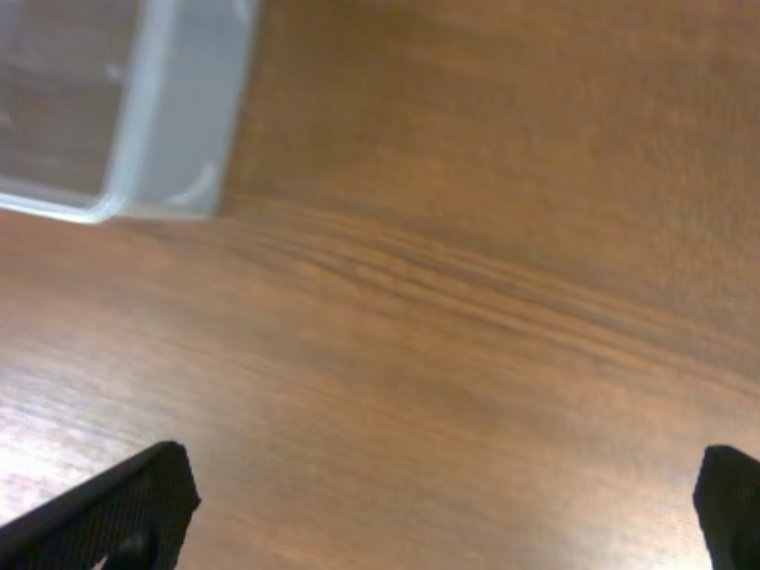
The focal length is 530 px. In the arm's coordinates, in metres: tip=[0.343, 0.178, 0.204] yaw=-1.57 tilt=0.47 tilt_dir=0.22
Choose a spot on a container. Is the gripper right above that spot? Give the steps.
Container: at (83, 75)
Where the gripper would land: (480, 345)
Offset right in the picture ≈ -0.258 m
Offset up in the picture ≈ 0.171 m
Picture right, in the arm's axes = (cos(yaw), sin(yaw)) = (cos(-1.57), sin(-1.57)) = (0.001, -1.000)
Picture up, in the arm's axes = (-sin(yaw), cos(yaw)) = (1.000, 0.001)
Move = offset right * picture right + offset up * picture up = -0.258 * (0.001, -1.000) + 0.171 * (1.000, 0.001) = (0.171, 0.258) m
New position = tip + move = (0.343, 0.178) + (0.171, 0.258) = (0.514, 0.436) m
Distance to move = sqrt(0.171^2 + 0.258^2) = 0.310 m
Lined up (within 0.02 m)? 0.310 >= 0.02, so no
